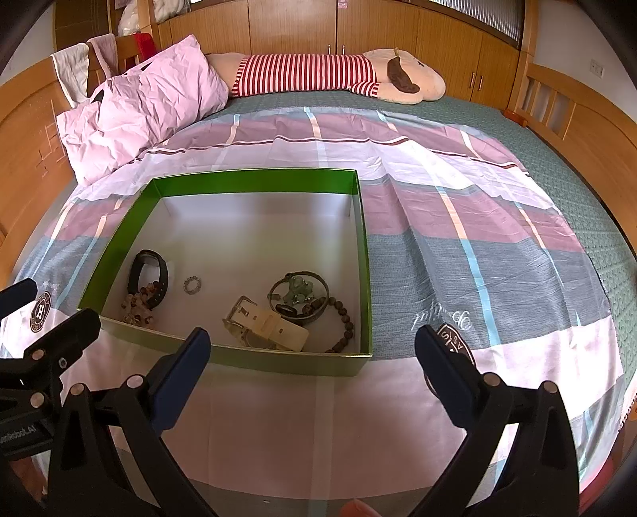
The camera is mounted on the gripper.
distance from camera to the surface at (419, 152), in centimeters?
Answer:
42.0 centimeters
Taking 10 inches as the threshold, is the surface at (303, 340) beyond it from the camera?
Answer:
no
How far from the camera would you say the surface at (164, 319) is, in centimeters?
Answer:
22.4 centimeters
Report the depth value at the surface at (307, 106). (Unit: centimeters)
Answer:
62.7 centimeters
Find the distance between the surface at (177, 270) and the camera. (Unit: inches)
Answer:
10.4 inches
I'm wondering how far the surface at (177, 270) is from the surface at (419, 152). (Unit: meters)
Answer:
0.461 meters
